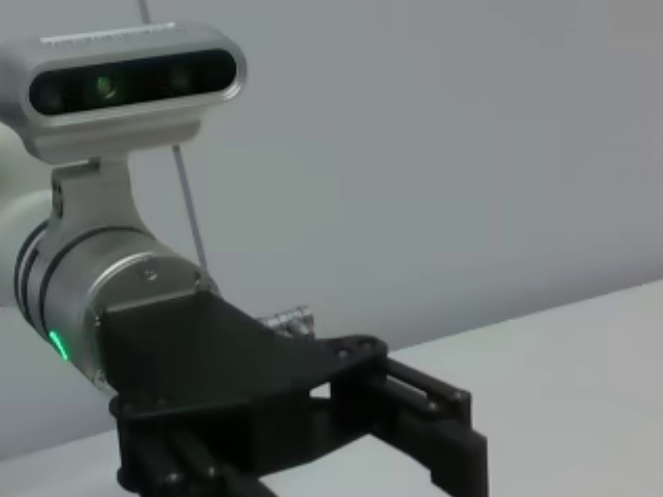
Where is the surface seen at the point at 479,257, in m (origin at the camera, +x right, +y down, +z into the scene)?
(0.101, 0.006, 0.874)

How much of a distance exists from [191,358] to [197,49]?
0.11m

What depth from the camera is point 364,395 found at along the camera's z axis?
432 mm

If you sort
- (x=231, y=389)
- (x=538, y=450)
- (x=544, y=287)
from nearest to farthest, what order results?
(x=231, y=389) < (x=538, y=450) < (x=544, y=287)

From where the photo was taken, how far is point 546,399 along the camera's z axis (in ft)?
2.46

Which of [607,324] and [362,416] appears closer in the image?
[362,416]

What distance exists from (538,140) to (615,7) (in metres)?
0.10

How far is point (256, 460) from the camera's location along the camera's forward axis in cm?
40.1

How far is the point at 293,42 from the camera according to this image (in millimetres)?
809

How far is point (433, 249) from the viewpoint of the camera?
865 mm

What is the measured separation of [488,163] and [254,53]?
17.7 cm

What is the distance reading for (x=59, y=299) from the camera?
48.1 centimetres

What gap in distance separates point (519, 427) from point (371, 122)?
22.9cm

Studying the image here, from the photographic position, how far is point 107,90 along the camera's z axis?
0.44 meters

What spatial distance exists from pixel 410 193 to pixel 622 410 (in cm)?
21.3

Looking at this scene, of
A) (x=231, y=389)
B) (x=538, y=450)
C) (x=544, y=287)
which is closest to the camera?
(x=231, y=389)

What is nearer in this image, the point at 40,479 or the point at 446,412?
the point at 446,412

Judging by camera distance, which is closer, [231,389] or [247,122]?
[231,389]

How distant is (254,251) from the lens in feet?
2.74

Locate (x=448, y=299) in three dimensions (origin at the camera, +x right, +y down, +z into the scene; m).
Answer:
(0.080, 0.035, 0.876)

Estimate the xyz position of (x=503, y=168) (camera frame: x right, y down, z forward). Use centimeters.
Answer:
(11.5, -5.4, 86.3)

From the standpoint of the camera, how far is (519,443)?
69.7 centimetres

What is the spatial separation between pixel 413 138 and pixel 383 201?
46 millimetres
